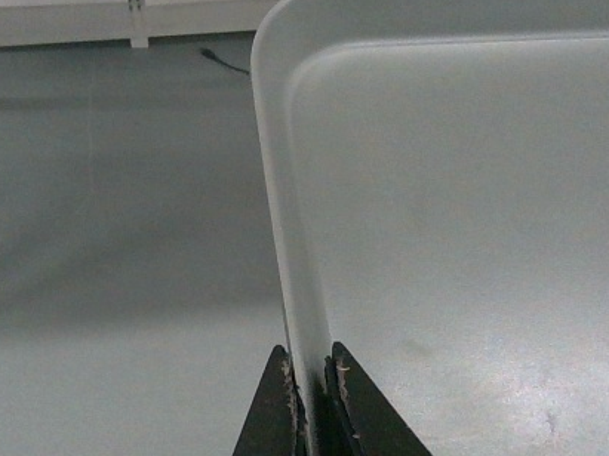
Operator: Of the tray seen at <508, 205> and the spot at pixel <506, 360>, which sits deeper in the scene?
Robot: The tray seen at <508, 205>.
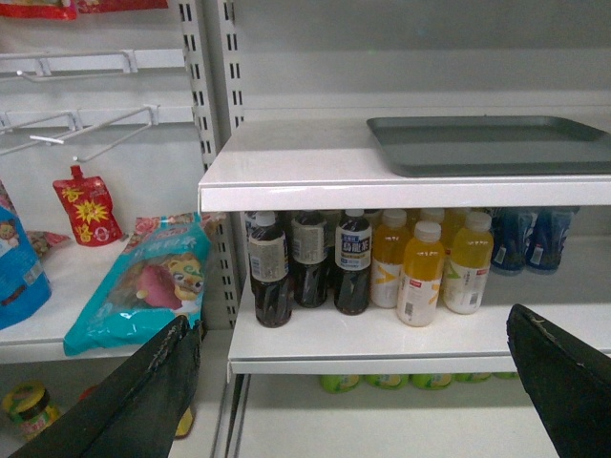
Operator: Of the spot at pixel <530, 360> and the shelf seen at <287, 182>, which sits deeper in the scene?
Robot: The shelf seen at <287, 182>.
